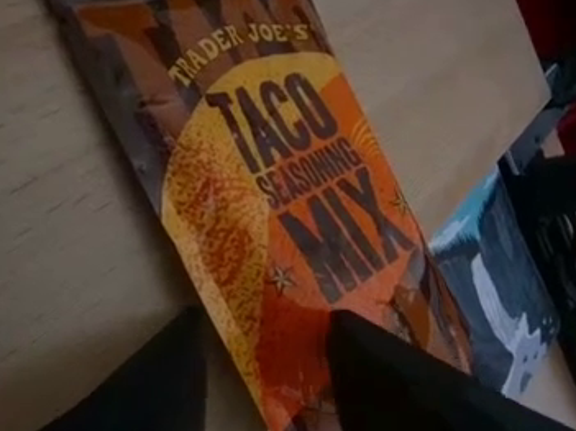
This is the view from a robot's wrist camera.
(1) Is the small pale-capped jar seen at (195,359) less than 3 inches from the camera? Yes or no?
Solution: I can't see the small pale-capped jar here.
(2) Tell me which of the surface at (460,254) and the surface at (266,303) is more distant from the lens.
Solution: The surface at (460,254), I'd say.
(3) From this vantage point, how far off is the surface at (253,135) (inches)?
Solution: 4.7 inches, roughly.
